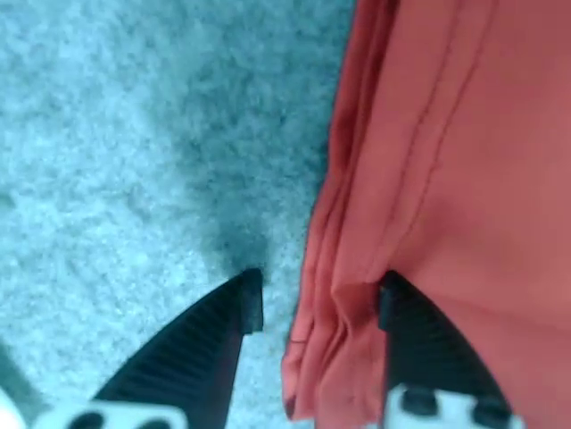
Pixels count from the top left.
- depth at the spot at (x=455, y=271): 12 centimetres
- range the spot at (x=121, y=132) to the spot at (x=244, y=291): 5 centimetres
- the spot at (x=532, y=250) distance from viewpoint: 12 centimetres
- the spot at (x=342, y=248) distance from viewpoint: 11 centimetres
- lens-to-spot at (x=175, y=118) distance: 10 centimetres
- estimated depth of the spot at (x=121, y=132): 10 centimetres
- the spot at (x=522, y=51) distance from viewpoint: 9 centimetres
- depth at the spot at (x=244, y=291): 11 centimetres
